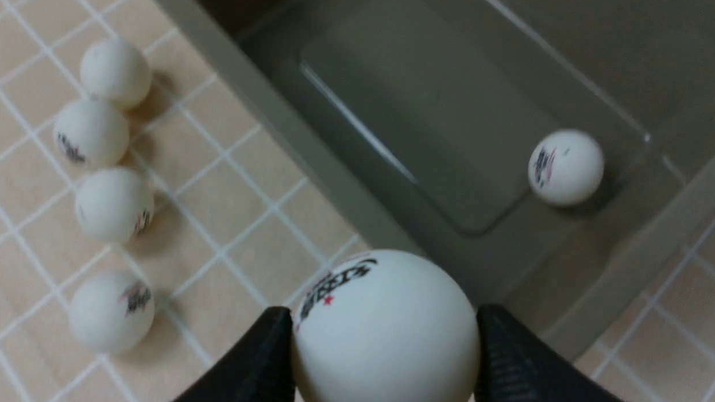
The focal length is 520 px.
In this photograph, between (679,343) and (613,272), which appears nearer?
(613,272)

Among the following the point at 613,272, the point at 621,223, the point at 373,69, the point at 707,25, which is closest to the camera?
the point at 613,272

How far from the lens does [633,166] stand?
0.320 meters

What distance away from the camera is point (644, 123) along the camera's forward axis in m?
0.325

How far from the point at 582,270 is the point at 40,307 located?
288mm

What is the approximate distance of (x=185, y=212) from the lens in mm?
313

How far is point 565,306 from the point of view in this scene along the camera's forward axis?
0.680 ft

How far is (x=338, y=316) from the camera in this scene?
0.319 ft

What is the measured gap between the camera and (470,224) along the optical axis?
0.306 metres

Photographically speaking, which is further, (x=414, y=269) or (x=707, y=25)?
(x=707, y=25)

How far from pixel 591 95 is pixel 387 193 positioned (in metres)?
0.150

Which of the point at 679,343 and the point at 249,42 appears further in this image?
the point at 249,42

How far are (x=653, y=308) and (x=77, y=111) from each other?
33.9 cm

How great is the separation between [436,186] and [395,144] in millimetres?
38

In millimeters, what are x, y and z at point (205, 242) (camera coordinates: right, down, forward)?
(-89, 24, 306)

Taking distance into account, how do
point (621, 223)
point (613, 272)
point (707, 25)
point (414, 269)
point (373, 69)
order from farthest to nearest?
point (373, 69) → point (621, 223) → point (707, 25) → point (613, 272) → point (414, 269)

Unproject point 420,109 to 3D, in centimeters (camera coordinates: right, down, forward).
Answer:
(4.1, -5.9, 33.6)

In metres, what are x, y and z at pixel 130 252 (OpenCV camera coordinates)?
(-0.131, 0.030, 0.304)

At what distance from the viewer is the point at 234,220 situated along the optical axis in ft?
1.021

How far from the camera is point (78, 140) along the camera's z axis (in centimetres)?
29.2

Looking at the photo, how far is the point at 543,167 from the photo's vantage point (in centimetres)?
28.3

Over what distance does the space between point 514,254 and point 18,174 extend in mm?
302

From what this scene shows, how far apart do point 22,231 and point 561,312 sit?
0.297 metres
